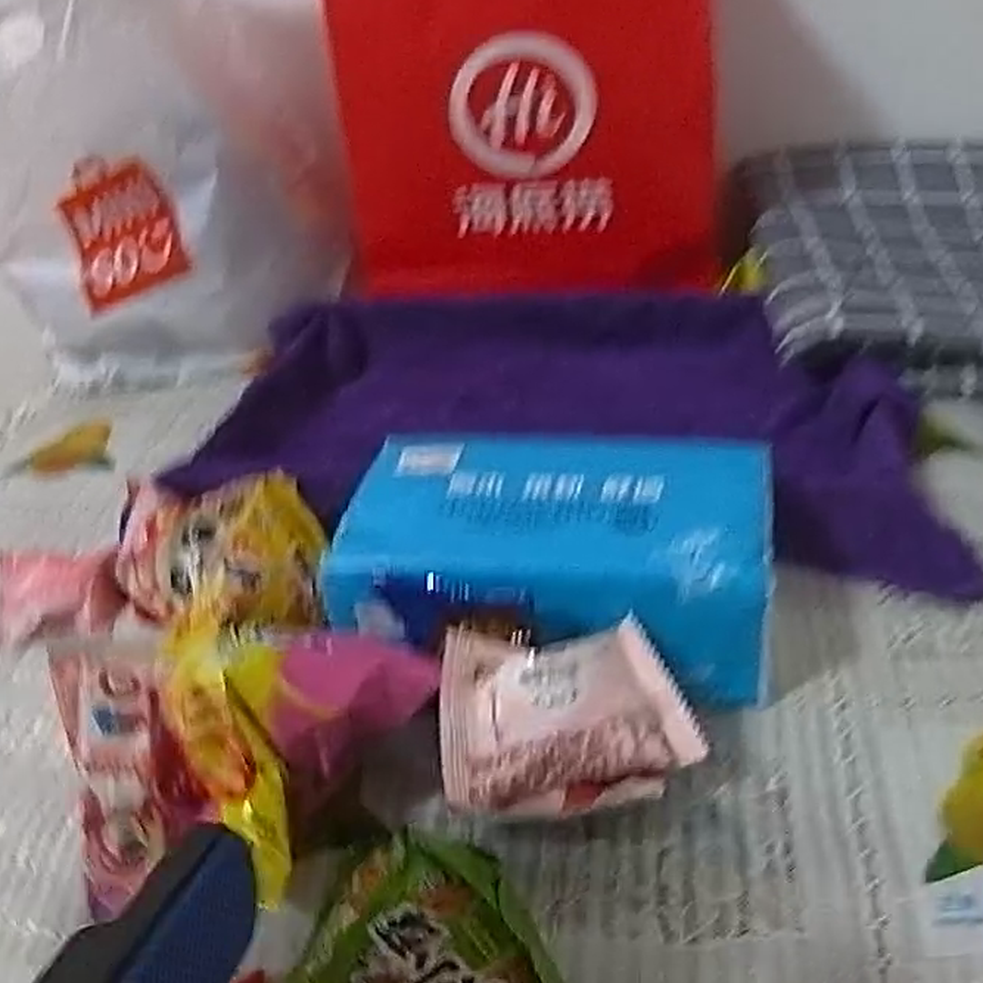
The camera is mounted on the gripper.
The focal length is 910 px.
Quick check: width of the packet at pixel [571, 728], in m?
I'd say 0.052 metres.
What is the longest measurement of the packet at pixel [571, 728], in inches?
I make the packet at pixel [571, 728] about 3.0 inches.
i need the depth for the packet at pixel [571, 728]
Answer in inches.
Somewhere near 10.4 inches.
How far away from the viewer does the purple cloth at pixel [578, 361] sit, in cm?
The depth is 52.8 centimetres.
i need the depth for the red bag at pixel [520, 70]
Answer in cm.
The depth is 46.0 centimetres.
